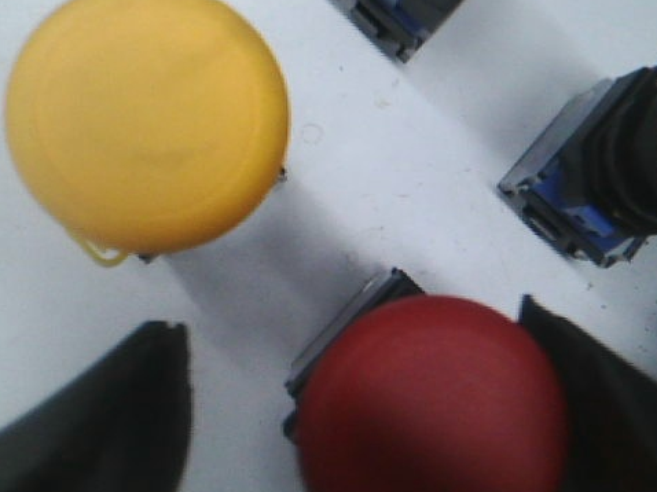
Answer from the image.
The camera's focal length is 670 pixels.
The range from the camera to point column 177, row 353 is 0.11 metres.
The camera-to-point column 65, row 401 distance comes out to 0.09 metres.
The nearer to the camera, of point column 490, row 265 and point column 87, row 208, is point column 87, row 208.
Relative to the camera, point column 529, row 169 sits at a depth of 0.16 metres.
